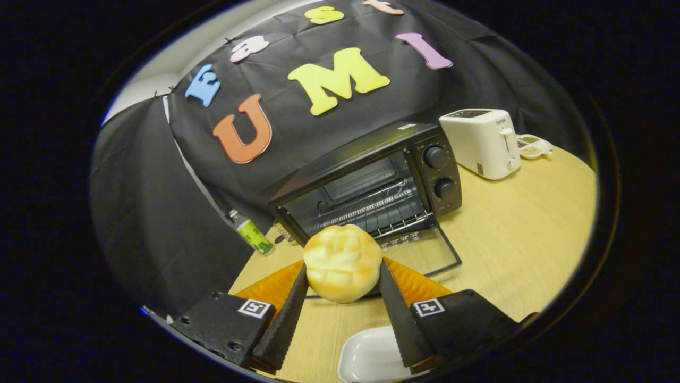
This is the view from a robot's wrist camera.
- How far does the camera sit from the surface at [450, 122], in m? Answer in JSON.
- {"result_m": 0.333}
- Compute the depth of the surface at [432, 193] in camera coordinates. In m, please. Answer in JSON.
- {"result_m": 0.252}
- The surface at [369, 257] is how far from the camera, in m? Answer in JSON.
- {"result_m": 0.127}
